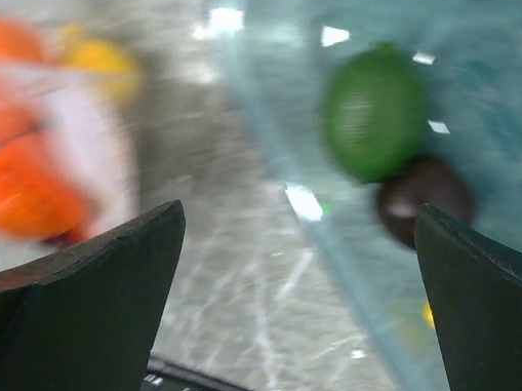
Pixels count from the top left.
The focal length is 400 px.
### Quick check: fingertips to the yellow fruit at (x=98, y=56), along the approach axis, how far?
About 172 mm along the axis.

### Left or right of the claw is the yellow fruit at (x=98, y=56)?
left

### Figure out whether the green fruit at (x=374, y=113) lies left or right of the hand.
Hmm, right.

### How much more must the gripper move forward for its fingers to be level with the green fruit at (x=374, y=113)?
Looks like 90 mm.

